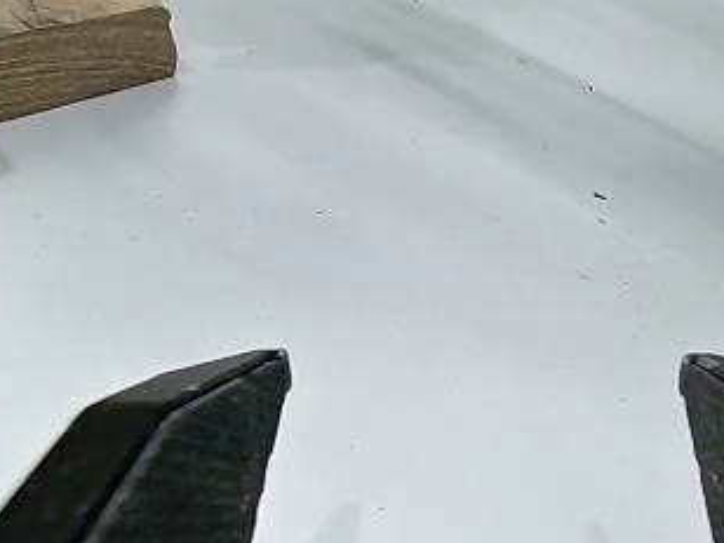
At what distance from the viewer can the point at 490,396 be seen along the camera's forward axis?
0.18m

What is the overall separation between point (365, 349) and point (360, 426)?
23mm

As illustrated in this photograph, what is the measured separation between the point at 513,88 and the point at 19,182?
17.8 cm

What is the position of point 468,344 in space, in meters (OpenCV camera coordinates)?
(0.028, 0.019, 0.188)

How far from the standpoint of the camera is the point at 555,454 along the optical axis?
0.17 meters

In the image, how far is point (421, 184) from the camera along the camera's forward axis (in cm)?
23.3

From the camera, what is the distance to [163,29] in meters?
0.23

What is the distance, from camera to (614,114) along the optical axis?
294 millimetres

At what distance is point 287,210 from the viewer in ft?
0.69

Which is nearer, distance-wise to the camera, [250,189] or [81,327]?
[81,327]

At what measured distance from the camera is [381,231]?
0.699 ft

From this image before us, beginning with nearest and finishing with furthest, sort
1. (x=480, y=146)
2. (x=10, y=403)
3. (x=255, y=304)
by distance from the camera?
(x=10, y=403), (x=255, y=304), (x=480, y=146)

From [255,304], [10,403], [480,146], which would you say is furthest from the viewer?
[480,146]

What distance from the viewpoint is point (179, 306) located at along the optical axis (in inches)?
7.06

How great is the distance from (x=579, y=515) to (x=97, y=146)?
0.16 meters

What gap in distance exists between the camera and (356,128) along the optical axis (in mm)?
247

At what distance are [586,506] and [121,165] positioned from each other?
151mm

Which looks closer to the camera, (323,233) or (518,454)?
(518,454)

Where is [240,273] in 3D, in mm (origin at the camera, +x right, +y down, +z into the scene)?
(-30, 1, 191)

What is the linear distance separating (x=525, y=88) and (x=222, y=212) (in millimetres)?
147

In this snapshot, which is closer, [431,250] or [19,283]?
[19,283]

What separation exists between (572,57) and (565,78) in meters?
0.02

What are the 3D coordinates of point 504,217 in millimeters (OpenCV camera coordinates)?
(46, -18, 230)
